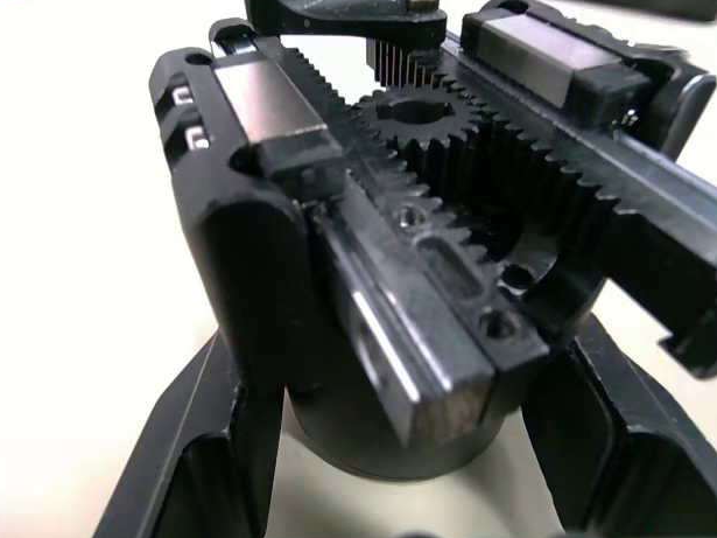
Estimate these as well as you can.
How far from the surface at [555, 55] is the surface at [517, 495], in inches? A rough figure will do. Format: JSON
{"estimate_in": 3}

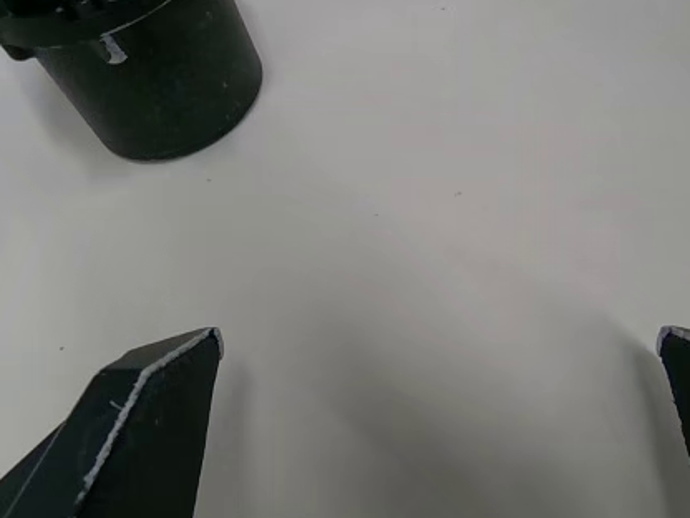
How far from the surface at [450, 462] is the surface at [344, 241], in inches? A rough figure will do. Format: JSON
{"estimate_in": 2}

